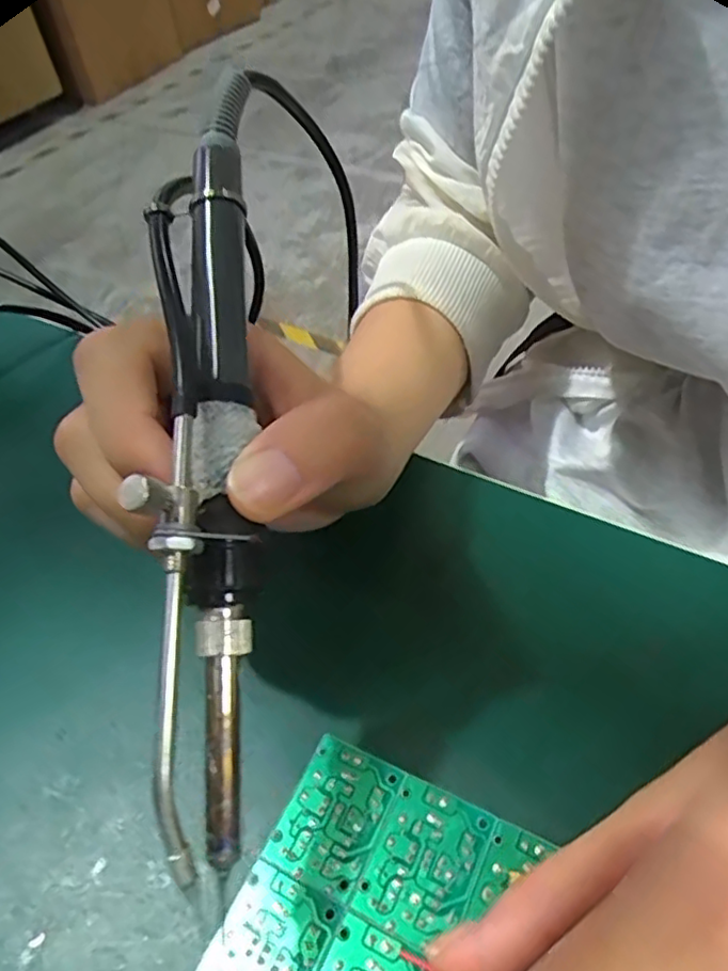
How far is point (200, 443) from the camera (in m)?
0.14
